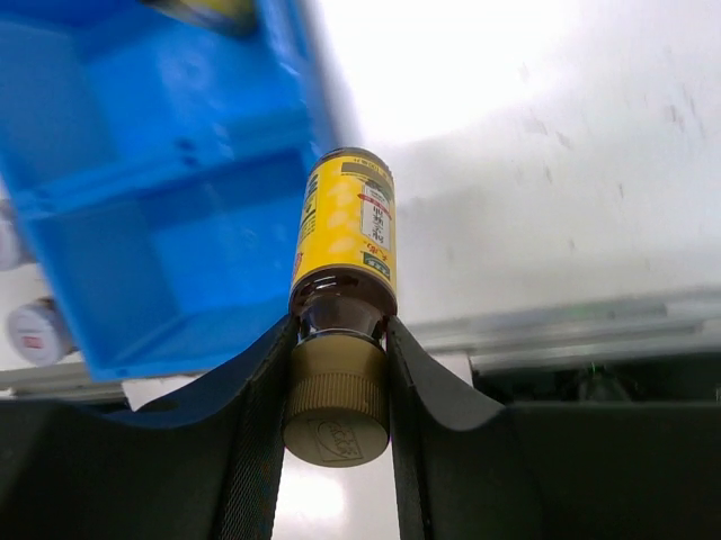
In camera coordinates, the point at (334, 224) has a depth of one hundred sixty-six millimetres.
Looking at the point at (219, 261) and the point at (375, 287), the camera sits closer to the point at (375, 287).
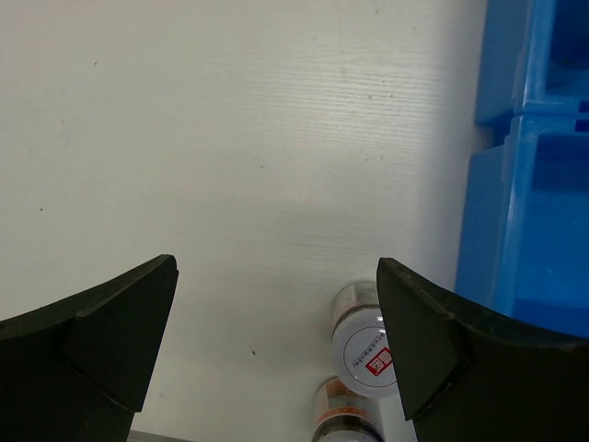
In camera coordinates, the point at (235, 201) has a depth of three hundred fifty-one millimetres.
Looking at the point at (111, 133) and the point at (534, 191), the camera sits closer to the point at (534, 191).
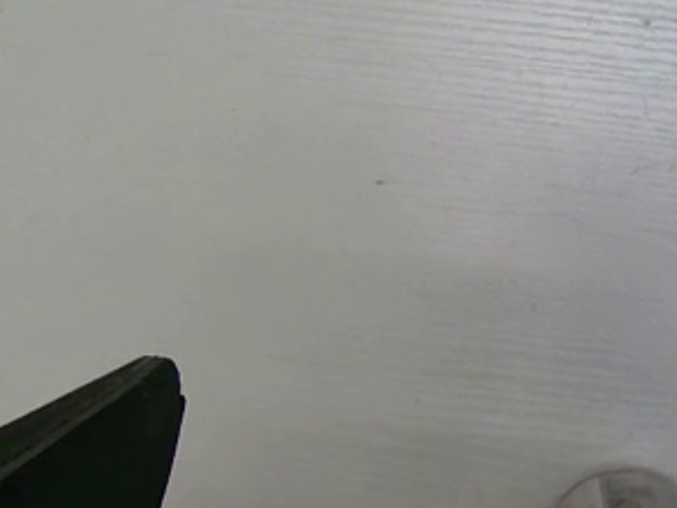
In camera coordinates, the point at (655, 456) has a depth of three hundred thirty-one millimetres.
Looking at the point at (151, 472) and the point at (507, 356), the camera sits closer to the point at (151, 472).
